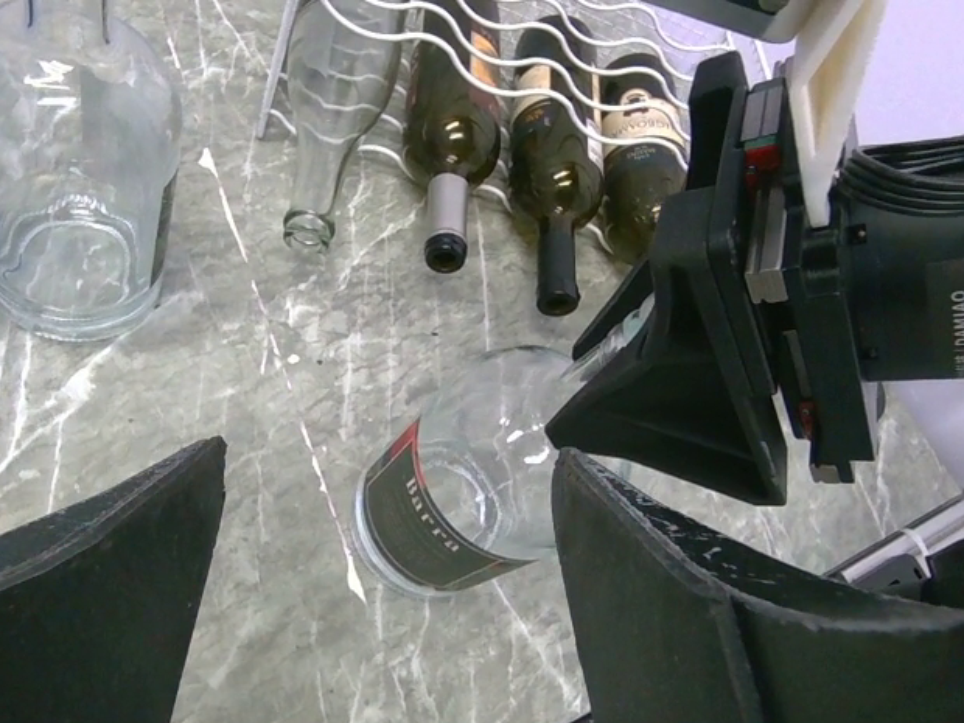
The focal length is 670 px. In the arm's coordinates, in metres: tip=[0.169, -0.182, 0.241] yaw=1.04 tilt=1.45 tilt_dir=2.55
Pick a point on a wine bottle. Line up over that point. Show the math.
Wine bottle: at (555, 174)
Spot straight below the gripper: (212, 635)
Error right in the image ≈ 0.187 m
Error up in the image ≈ 0.331 m
Image right, in the arm's axes = (cos(yaw), sin(yaw)) = (cos(1.04), sin(1.04)) = (0.506, 0.862)
Image up, in the arm's axes = (-sin(yaw), cos(yaw)) = (-0.862, 0.506)
Move = error right * image right + error up * image up = 0.187 * (0.506, 0.862) + 0.331 * (-0.862, 0.506) = (-0.191, 0.329) m
Target = tip + move = (0.169, -0.182) + (-0.191, 0.329) = (-0.022, 0.147) m
Length of the move = sqrt((-0.191)^2 + 0.329^2) = 0.380 m
Lined up to begin with (within 0.02 m)? 0.380 >= 0.02, so no
